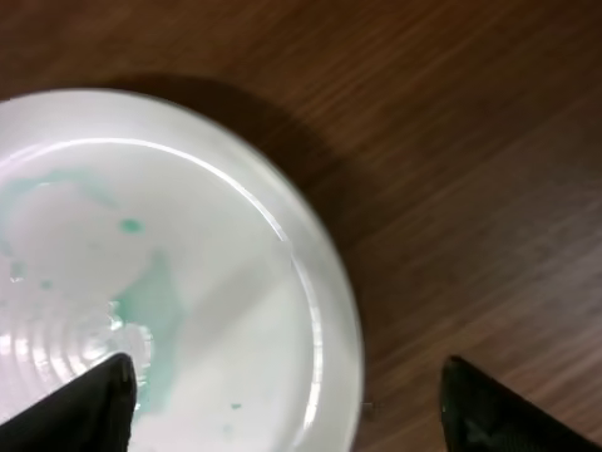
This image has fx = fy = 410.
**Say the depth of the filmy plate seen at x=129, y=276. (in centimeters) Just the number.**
15

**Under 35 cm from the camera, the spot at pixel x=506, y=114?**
Yes.

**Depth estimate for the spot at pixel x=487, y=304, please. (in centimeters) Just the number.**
15

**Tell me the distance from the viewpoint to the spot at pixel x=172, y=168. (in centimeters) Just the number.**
14

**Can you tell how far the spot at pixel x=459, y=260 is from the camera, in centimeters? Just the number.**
15

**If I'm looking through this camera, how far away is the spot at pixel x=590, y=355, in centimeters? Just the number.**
15

